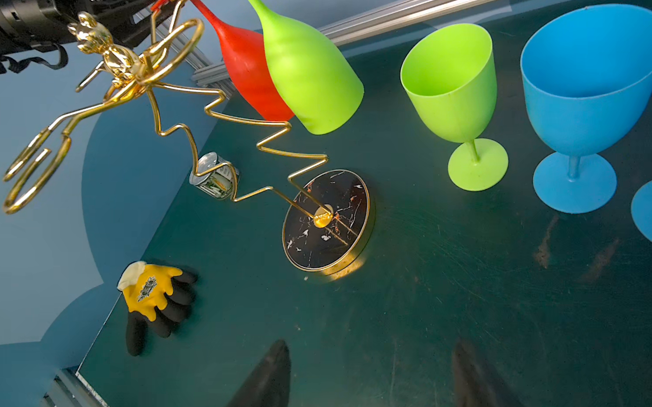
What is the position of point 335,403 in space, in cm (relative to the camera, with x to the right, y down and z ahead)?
(1.4, 20.7, 34.5)

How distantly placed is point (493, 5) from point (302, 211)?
426 mm

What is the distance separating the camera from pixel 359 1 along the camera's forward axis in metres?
0.54

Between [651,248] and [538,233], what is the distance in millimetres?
87

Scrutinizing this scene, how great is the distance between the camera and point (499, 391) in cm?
6.8

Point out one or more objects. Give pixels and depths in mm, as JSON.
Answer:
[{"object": "bare mat", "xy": [488, 307], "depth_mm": 289}]

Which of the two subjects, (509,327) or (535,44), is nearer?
(535,44)

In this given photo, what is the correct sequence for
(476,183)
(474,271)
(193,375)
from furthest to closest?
(193,375) → (476,183) → (474,271)

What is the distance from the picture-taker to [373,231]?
1.341 ft

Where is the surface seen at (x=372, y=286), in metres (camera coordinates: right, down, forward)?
(0.062, 0.097, 0.375)

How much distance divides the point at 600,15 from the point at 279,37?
258 millimetres

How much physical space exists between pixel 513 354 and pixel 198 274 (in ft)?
1.74

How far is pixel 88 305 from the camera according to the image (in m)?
0.75

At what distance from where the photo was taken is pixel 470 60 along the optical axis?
10.69 inches

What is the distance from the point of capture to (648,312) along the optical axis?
0.710 feet

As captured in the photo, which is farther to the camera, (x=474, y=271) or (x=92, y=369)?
(x=92, y=369)

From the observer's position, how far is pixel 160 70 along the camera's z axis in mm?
253

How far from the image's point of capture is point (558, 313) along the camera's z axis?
0.830ft
